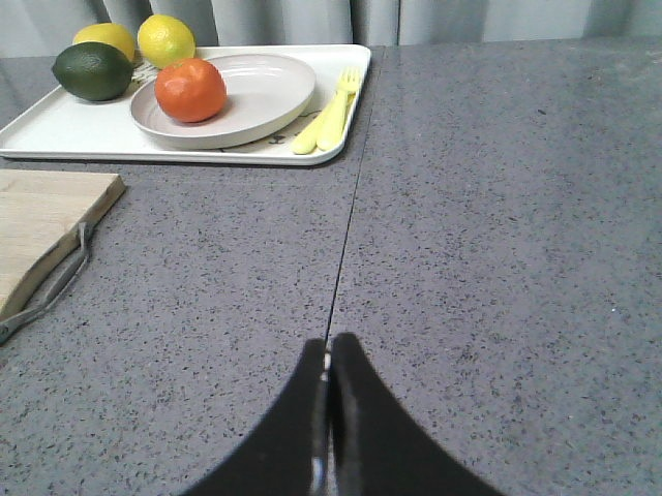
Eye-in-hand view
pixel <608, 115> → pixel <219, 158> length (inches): 15
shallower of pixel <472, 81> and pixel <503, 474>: pixel <503, 474>
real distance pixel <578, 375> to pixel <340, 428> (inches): 10
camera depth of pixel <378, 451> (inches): 3
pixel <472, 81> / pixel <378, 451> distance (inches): 22
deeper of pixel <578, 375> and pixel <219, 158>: pixel <219, 158>
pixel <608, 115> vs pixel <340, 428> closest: pixel <340, 428>
